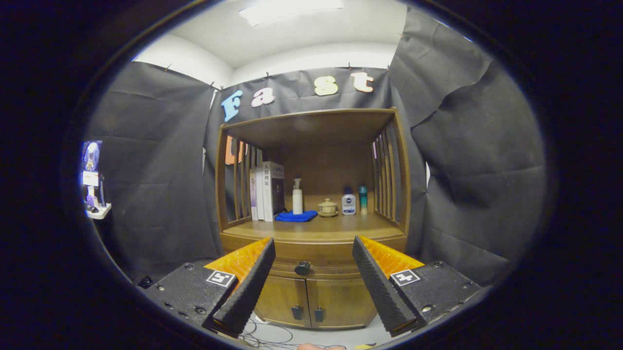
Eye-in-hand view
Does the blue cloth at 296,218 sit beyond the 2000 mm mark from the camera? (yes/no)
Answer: no
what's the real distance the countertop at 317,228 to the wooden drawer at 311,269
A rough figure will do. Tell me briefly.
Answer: The Euclidean distance from the countertop at 317,228 to the wooden drawer at 311,269 measures 186 mm.
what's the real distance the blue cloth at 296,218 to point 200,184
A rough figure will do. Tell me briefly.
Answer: The 3D distance between the blue cloth at 296,218 and point 200,184 comes to 1045 mm.
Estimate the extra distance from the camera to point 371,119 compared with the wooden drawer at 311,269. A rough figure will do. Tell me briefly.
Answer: Depth-wise, point 371,119 exceeds the wooden drawer at 311,269 by 110 mm.
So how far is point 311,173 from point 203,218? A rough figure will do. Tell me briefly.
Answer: Taking depth into account, point 311,173 and point 203,218 are 1077 mm apart.
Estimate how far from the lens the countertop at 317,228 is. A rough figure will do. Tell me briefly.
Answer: Relative to the camera, the countertop at 317,228 sits at a depth of 518 mm.
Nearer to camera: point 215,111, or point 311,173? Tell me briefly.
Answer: Depth-wise, of point 215,111 and point 311,173, the nearer is point 311,173.
